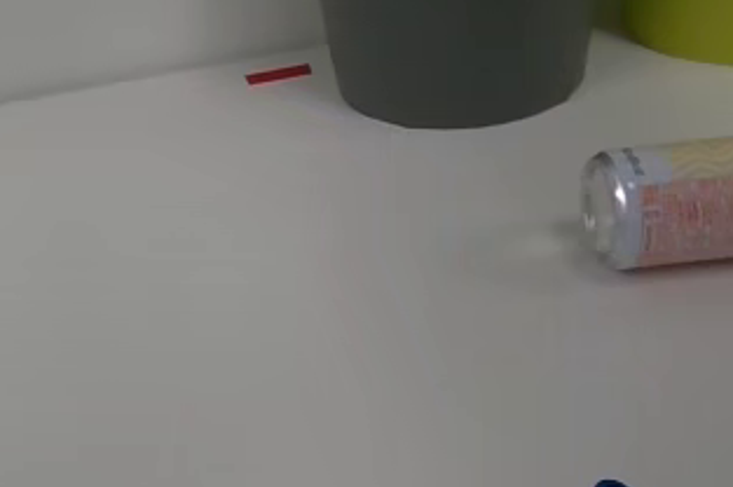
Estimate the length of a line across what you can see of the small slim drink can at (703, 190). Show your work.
Physical size ~ 5.1 cm
Edge pixels: (698, 140), (710, 259)
Apparent size = sqrt((710 - 698)**2 + (259 - 140)**2) = 120 px
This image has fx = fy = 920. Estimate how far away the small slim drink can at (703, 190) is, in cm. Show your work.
Distance from the camera = focal length * physical size / apparent size = 920 * 5.1 / 120 = 39.1 cm
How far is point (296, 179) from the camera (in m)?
0.52
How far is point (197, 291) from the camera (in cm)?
44.1
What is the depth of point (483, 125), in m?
0.54
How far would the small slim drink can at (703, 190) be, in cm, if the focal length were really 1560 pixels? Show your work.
Distance from the camera = focal length * physical size / apparent size = 1560 * 5.1 / 120 = 66.3 cm
